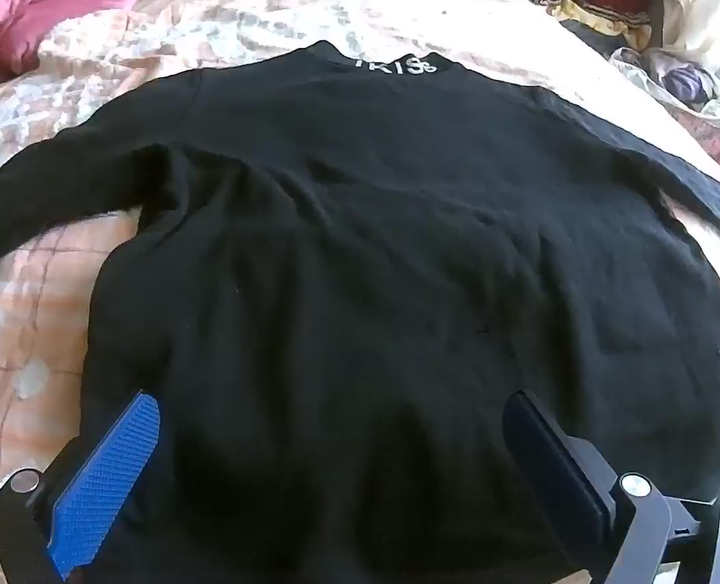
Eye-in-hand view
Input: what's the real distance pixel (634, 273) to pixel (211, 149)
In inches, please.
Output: 11.3 in
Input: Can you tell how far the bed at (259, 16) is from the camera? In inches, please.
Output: 19.3 in
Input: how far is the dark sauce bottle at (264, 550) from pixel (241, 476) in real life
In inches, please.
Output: This photo doesn't show any dark sauce bottle.
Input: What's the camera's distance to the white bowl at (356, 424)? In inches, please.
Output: No white bowl in view, so I can't say.
